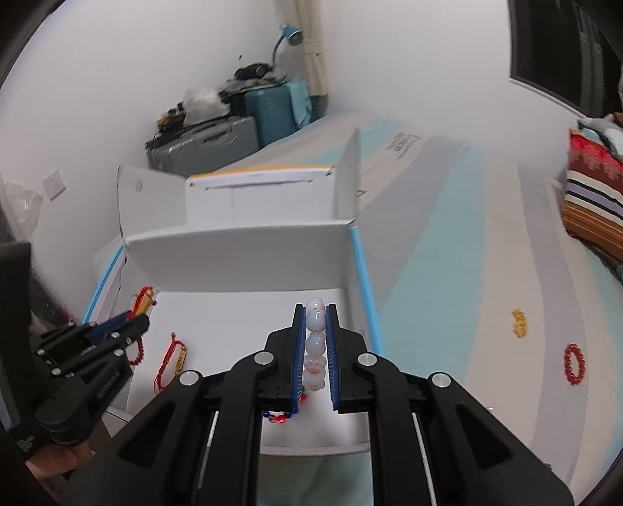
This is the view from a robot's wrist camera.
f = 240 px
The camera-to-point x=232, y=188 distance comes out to 48 cm.
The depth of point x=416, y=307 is 33 cm.
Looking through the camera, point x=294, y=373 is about 7 cm away.
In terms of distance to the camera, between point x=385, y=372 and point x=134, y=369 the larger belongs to point x=134, y=369.
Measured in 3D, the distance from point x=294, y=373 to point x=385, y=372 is 3 cm.
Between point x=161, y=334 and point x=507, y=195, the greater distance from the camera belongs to point x=507, y=195.
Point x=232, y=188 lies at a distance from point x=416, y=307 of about 43 cm.
